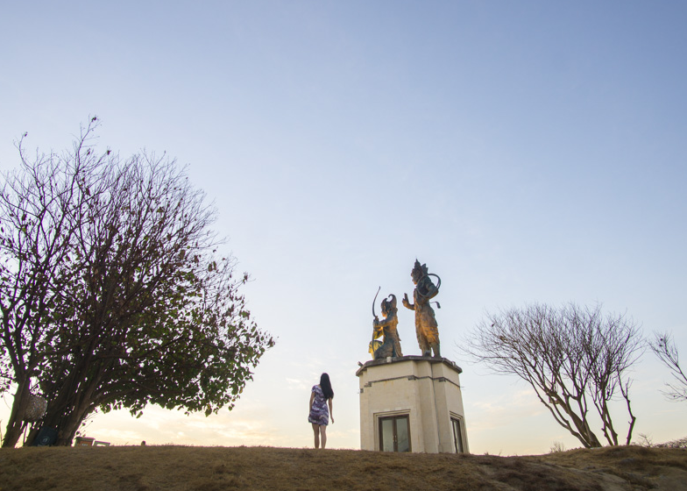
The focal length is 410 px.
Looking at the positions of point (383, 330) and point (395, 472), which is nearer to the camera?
point (395, 472)

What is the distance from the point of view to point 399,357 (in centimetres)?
1471

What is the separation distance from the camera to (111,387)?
13.2 meters

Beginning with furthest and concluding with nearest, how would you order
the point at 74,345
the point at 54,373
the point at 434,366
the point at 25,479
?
1. the point at 434,366
2. the point at 54,373
3. the point at 74,345
4. the point at 25,479

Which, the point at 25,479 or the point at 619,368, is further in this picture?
the point at 619,368

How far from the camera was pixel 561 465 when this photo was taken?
30.6 feet

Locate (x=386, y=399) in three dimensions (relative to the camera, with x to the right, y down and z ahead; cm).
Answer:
(152, 538, 1411)

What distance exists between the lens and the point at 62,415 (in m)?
11.4

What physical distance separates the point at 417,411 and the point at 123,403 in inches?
395

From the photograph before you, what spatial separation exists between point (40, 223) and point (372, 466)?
36.3ft

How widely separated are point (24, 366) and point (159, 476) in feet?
21.5

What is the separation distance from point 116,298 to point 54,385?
3021mm

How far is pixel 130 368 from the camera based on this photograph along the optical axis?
41.8 feet

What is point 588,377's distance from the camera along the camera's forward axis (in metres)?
16.0

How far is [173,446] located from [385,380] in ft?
24.1

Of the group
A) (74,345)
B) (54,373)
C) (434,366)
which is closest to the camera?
(74,345)

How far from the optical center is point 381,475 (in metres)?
7.48

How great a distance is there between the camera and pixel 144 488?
6.40 metres

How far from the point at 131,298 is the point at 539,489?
11.1 m

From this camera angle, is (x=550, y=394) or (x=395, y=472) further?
(x=550, y=394)

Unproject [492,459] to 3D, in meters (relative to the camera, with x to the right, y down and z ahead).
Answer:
(3.17, 4.58, 8.61)

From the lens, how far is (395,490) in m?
6.82

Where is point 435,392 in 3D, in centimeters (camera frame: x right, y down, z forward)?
(319, 512, 1407)
